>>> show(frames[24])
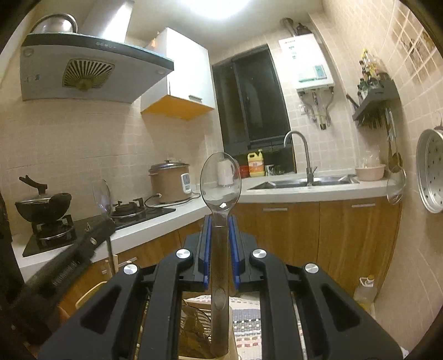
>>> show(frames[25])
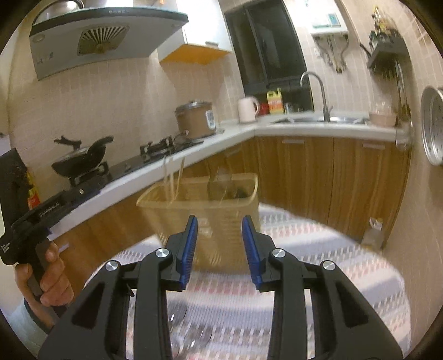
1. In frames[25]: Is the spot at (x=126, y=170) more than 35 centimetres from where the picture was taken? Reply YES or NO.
YES.
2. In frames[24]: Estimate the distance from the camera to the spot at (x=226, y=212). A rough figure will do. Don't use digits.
Thirteen centimetres.
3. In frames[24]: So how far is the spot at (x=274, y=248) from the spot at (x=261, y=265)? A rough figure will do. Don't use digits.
Ninety-eight centimetres.
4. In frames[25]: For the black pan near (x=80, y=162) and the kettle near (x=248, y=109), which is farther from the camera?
The kettle.
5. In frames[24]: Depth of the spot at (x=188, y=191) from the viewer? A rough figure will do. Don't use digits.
One hundred four centimetres.
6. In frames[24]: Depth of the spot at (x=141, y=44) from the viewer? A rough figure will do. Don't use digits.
One hundred eight centimetres.
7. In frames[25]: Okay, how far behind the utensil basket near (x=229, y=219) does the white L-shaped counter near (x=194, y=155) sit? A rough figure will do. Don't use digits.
Fifty-two centimetres.
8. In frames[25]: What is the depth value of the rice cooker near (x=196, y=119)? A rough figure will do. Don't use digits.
One hundred four centimetres.
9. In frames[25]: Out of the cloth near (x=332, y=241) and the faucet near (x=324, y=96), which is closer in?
The cloth.
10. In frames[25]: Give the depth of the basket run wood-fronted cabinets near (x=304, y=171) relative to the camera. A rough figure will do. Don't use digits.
Ninety-seven centimetres.
